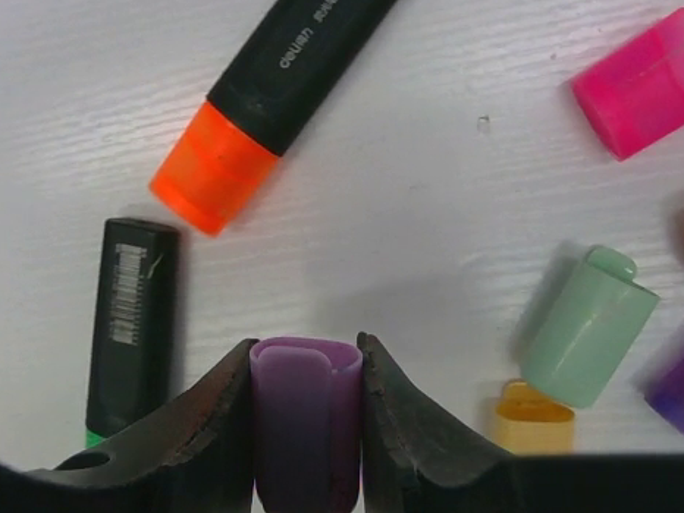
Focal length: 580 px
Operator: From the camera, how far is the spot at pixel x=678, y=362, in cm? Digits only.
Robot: 17.4
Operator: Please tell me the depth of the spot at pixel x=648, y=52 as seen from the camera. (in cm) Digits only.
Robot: 14.7
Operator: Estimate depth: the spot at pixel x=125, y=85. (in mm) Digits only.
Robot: 178
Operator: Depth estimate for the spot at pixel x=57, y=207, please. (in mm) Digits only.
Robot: 189
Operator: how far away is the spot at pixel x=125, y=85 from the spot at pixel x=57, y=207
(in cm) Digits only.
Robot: 4.7
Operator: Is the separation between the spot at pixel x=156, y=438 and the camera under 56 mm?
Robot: nope
